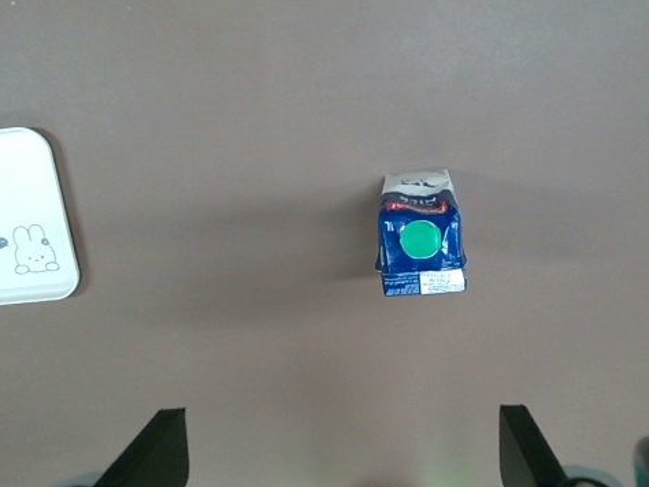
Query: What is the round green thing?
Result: The cap of a carton
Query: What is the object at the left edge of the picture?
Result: It is a white, tray-like object with rounded corners and a simple bunny drawing on it.
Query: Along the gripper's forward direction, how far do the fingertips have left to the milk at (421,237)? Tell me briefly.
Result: Around 288 mm to go.
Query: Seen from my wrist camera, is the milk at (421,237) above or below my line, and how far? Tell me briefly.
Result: A correction of 14 mm up.
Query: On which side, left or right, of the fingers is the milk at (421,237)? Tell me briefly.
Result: Going by the photo, right.
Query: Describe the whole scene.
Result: A plain grayish-brown surface is seen from above, with a blue and white carton with a green cap right of center. Part of a white, rounded object with a bunny drawing shows at the left edge. Two dark gripper fingers reach in from the bottom of the picture.
